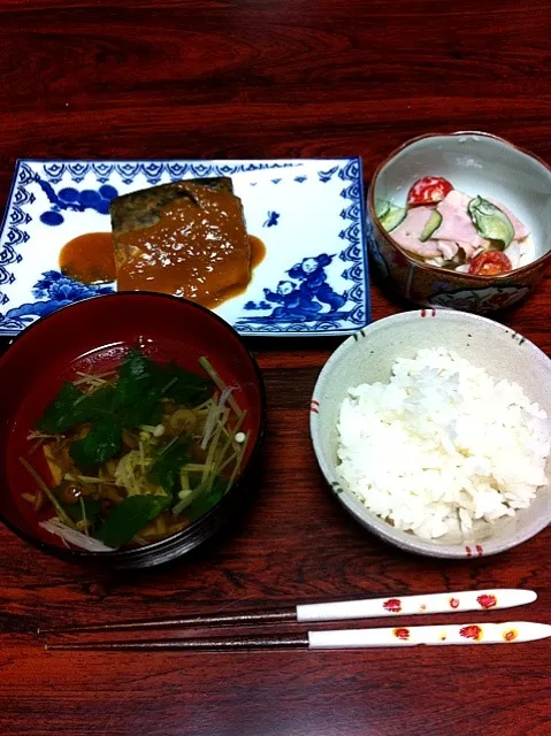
The object referred to as the red cherry tomato at <428, 191> is roughly 2.5 centimetres long.
The camera sees the braised mackerel fillet at a depth of 56.6 centimetres.
To grasp the braised mackerel fillet, the gripper must open about 7.6 centimetres.
The range from the camera to the cucumber slice at <490, 221> is 55.7 centimetres.
From the lens, the red cherry tomato at <428, 191> is about 57.0 centimetres away.
